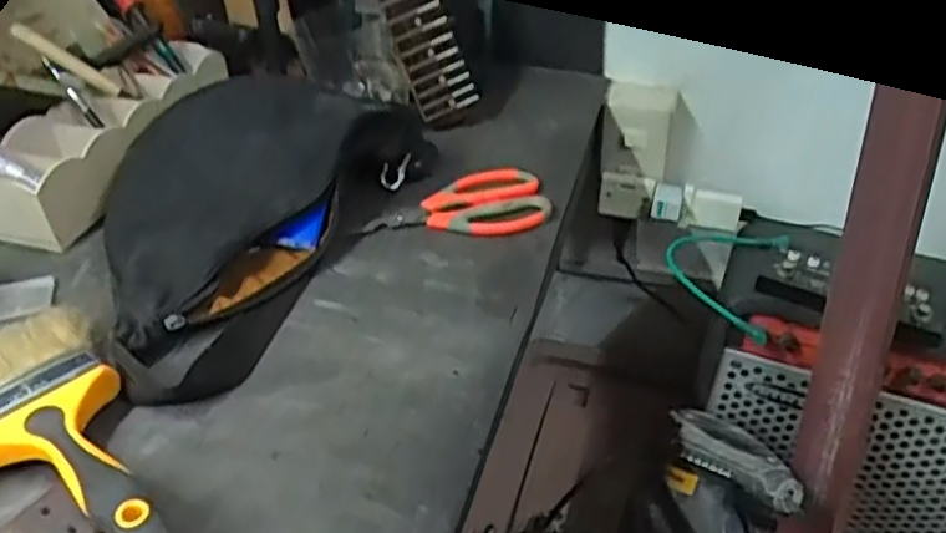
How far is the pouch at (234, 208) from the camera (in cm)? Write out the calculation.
Opposite edges: (392, 104), (134, 402)
True size across the view ~ 30.3 cm
Size in the image = sqrt((392 - 134)**2 + (402 - 104)**2) = 394 px
Focal length ~ 820 px
Depth = focal length * true size / size in the image = 820 * 30.3 / 394 = 63.1 cm
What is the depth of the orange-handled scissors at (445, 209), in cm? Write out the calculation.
Opposite edges: (371, 221), (547, 219)
True size across the view ~ 14.7 cm
Size in the image = sqrt((547 - 371)**2 + (221 - 219)**2) = 176 px
Depth = focal length * true size / size in the image = 820 * 14.7 / 176 = 68.5 cm
